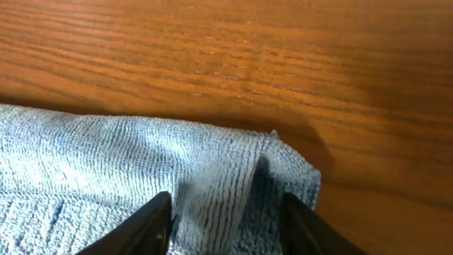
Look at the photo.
the blue cloth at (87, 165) left or right of hand: left
